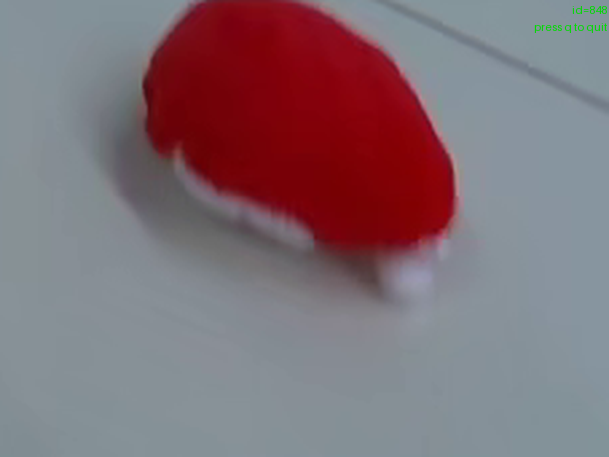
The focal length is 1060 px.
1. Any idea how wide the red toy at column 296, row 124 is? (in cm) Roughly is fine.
5 cm
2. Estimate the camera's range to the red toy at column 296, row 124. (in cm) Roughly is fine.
20 cm
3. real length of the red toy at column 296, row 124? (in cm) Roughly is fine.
7 cm
